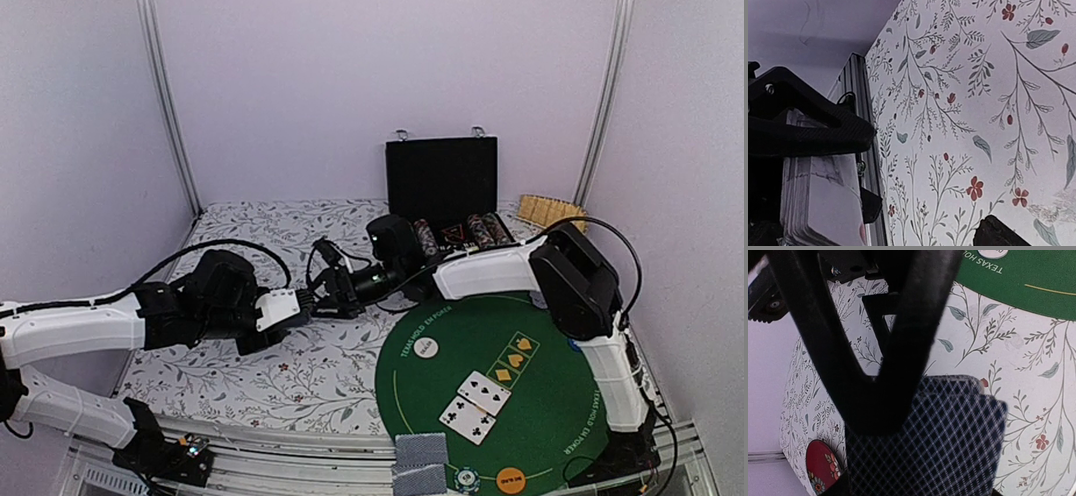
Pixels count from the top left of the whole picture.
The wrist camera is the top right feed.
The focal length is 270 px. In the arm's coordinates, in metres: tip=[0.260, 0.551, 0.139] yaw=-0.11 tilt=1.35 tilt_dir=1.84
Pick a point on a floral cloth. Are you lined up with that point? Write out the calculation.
Floral cloth: at (998, 107)
Where the gripper would land if lowered straight down: (876, 235)
Gap right in the image ≈ -0.002 m
Gap up in the image ≈ 0.107 m
Image right, in the arm's axes = (cos(yaw), sin(yaw)) = (cos(-0.11), sin(-0.11)) = (0.994, -0.110)
Image up, in the arm's axes = (-sin(yaw), cos(yaw)) = (0.110, 0.994)
Move = gap right × image right + gap up × image up = -0.002 × (0.994, -0.110) + 0.107 × (0.110, 0.994) = (0.010, 0.107) m
Goal = tip + move = (0.260, 0.551) + (0.010, 0.107) = (0.270, 0.658) m
Distance to move = √(0.010² + 0.107²) = 0.107 m
Lined up (within 0.02 m)? 0.107 ≥ 0.02, so no
